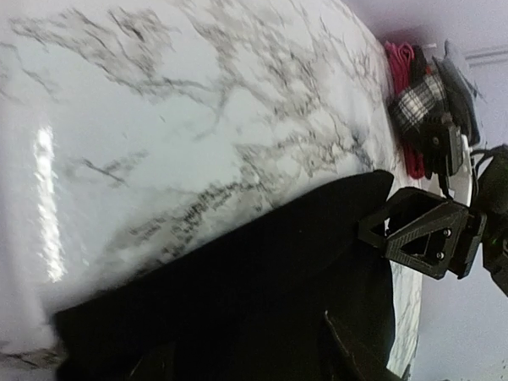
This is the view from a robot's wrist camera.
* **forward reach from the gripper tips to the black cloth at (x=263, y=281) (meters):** 0.05
